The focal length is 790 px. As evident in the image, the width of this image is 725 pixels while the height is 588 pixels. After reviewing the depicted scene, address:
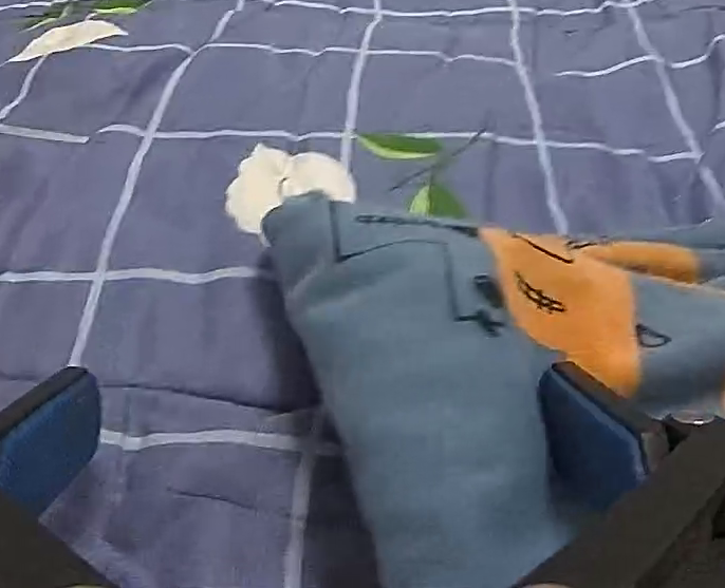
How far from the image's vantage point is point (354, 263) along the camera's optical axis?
0.158 metres

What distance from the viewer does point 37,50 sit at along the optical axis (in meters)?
0.308

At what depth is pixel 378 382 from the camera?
141mm

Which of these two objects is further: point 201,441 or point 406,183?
point 406,183

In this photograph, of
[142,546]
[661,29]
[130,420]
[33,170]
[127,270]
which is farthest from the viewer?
[661,29]

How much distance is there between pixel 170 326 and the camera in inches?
7.90

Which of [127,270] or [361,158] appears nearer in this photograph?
[127,270]

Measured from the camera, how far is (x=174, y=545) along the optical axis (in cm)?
16.0

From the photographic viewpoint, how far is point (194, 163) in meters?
0.251

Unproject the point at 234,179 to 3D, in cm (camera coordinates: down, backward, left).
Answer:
(-3.5, -24.4, 4.0)

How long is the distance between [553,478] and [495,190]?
134 mm

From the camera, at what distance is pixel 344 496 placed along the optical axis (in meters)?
0.172

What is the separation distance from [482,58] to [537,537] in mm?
244

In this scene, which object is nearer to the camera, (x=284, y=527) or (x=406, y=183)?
(x=284, y=527)

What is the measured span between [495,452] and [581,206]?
0.141 m

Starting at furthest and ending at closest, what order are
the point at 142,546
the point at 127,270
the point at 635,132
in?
the point at 635,132
the point at 127,270
the point at 142,546

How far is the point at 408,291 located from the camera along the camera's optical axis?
0.151 meters

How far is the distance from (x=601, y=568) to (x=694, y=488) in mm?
21

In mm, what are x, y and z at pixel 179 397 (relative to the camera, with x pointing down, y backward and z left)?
(25, -186, 44)

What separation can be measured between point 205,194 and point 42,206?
0.170 ft

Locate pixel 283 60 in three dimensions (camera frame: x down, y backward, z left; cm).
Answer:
(-9.3, -30.7, 3.1)

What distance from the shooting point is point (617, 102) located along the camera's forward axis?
11.96 inches

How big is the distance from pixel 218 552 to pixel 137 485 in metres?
0.025
